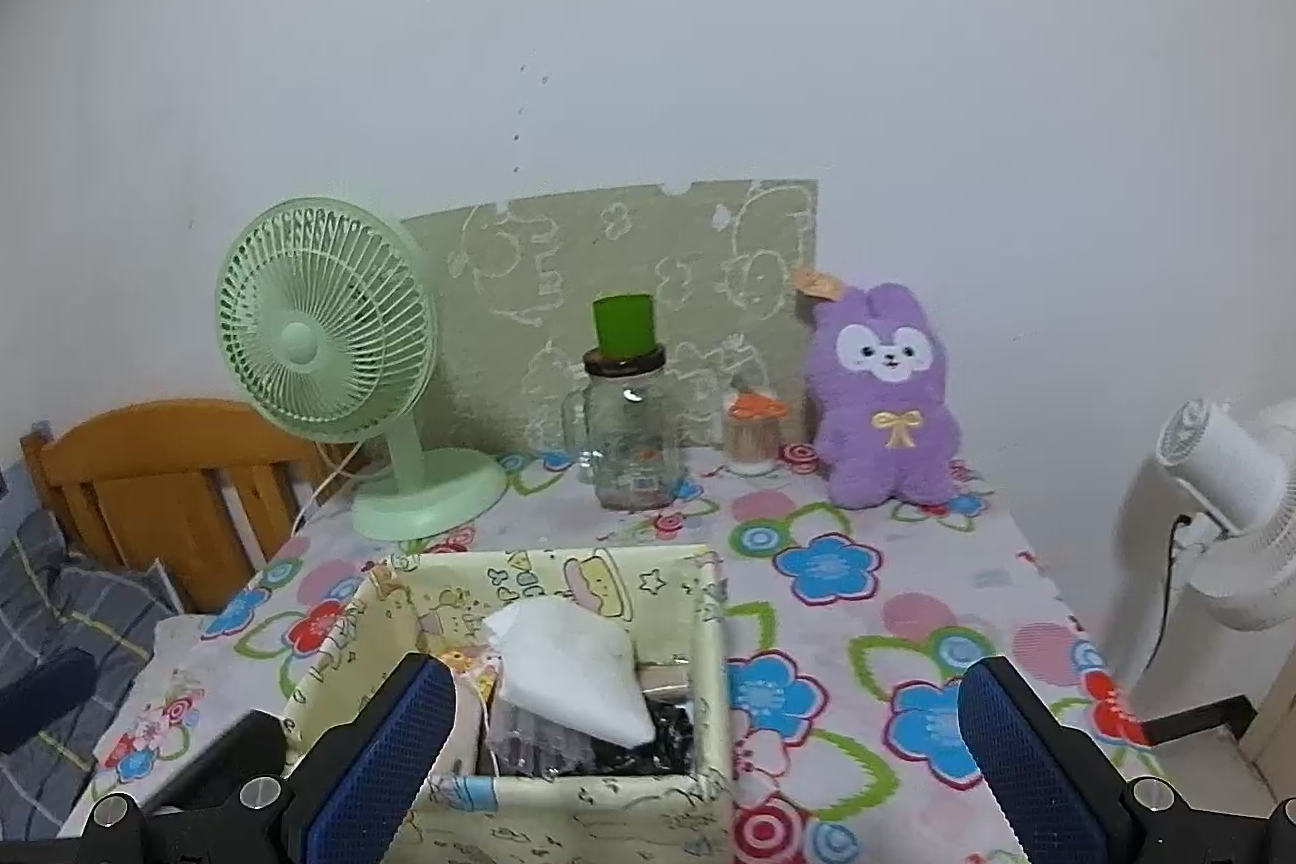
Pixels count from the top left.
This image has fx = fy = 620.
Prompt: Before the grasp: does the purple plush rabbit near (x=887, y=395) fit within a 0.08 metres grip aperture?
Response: no

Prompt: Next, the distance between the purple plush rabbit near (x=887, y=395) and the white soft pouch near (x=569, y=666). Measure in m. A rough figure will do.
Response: 0.37 metres

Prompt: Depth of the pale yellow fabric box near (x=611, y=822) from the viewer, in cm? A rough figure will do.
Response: 20 centimetres

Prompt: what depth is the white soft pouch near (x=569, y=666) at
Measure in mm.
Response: 265 millimetres

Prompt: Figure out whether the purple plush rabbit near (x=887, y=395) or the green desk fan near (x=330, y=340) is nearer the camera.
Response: the green desk fan

